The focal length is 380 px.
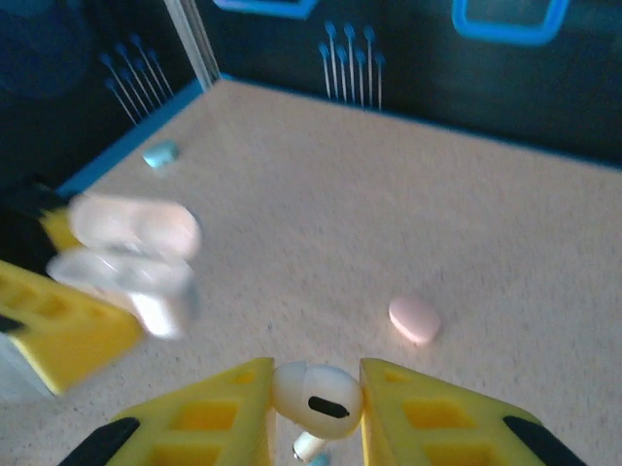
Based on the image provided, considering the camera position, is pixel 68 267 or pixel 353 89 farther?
pixel 353 89

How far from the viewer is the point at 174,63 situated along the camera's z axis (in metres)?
0.82

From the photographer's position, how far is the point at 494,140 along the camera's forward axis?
23.97 inches

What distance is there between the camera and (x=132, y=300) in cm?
14.3

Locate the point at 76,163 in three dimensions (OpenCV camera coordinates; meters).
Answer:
(-0.453, -0.141, 0.724)

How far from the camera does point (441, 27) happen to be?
53.9cm

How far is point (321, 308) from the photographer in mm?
460

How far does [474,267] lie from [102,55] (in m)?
0.73

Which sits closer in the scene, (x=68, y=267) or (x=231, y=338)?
(x=68, y=267)

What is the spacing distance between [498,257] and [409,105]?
32.8cm

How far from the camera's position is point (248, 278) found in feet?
1.65

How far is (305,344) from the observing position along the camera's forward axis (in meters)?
0.43

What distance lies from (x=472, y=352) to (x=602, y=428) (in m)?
0.12

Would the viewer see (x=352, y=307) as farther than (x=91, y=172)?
No

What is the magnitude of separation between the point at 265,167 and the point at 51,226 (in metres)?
0.49

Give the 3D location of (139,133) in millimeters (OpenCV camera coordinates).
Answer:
(-353, -212, 773)

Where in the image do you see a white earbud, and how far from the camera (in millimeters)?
[316,396], 79 millimeters

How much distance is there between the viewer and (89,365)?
5.69 inches
